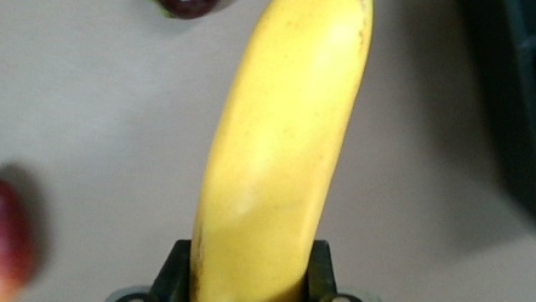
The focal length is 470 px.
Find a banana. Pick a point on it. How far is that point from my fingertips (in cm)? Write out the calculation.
Where the fingertips would meet: pixel (249, 282), depth ~ 16.4 cm
Banana: pixel (277, 144), depth ~ 12.9 cm
Forward = object depth - fingertip depth = 12.9 - 16.4 = -3.5 cm
Right of the fingertips ~ 1.0 cm
Down from the fingertips ~ -5.1 cm
Distance = sqrt(forward**2 + right**2 + down**2) = sqrt((-3.5)**2 + 1.0**2 + (-5.1)**2) = 6.3 cm
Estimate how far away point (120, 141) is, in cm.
41.0
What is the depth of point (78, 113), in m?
0.405
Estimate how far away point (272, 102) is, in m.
0.129
